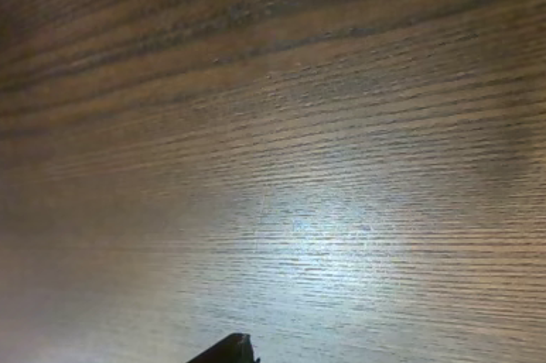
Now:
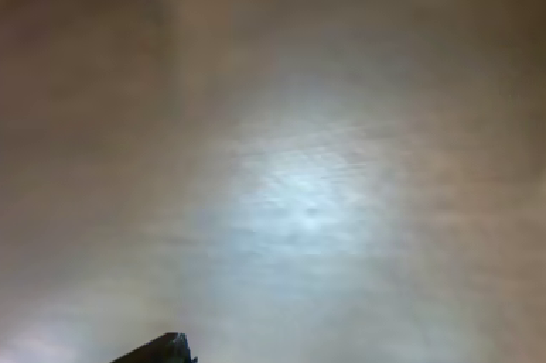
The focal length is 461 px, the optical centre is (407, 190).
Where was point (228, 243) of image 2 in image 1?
[270, 320]
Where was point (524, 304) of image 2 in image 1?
out of view
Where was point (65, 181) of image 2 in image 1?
[126, 246]
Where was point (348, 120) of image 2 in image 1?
[402, 233]
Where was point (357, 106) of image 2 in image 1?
[412, 222]
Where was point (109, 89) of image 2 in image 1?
[187, 178]
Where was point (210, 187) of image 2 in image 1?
[263, 269]
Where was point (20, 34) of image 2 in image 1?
[118, 125]
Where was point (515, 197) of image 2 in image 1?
out of view
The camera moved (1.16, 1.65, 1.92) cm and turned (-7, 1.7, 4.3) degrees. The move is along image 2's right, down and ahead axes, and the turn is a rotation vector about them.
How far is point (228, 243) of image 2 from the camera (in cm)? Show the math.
In image 1: (270, 320)
Lens distortion: small
Without the rotation = (270, 320) rotated by (7, -1.7, -4.3) degrees = (267, 272)
Shift in x = 267 - 228 = 39 px
Pixels from centre = 267 - 407 = -140 px
Depth = (focal length * move right - pixels from centre * move ahead) / shift = (461 * 1.16 - (-140) * 1.92) / 39 = (534.76 - (-268.8)) / 39 = 803.56 / 39 = 20.6 cm
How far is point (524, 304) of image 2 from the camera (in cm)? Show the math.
In image 1: out of view, so can't triangulate
Depth ~ 15.6 cm
